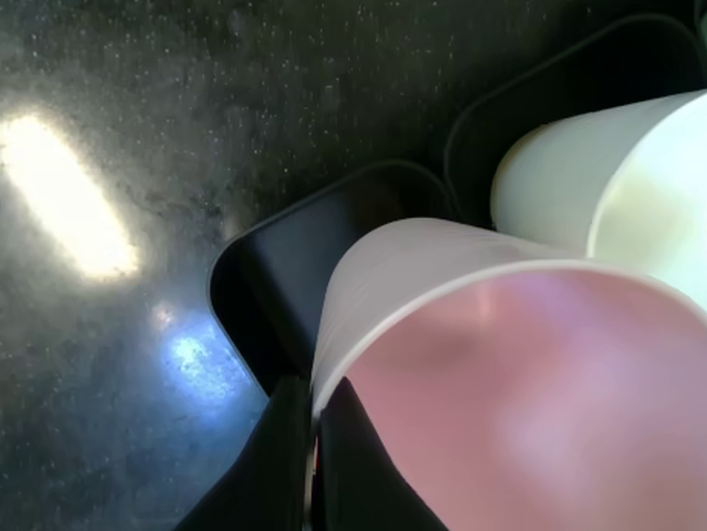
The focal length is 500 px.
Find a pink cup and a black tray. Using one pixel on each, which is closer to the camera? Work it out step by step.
Pink cup: at (551, 382), depth: about 12.5 cm
Black tray: at (640, 62), depth: about 19.7 cm
Compare the depths: 12.5 < 19.7
Closer to the camera: pink cup
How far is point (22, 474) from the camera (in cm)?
21.9
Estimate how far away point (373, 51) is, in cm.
19.5
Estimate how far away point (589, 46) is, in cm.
19.8
